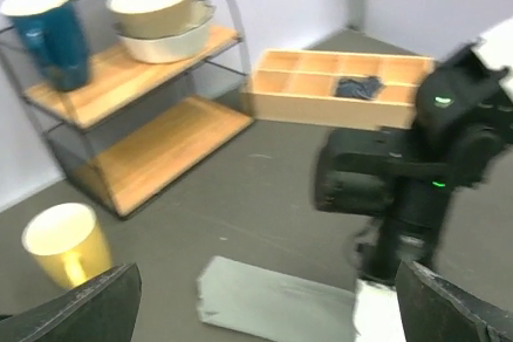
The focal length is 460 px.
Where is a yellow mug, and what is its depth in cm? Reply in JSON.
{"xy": [65, 238], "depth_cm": 53.0}
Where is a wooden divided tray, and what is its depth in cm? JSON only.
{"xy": [292, 84], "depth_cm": 81.7}
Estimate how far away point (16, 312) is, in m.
0.579
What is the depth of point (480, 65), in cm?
32.5
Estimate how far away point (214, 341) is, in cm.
52.4
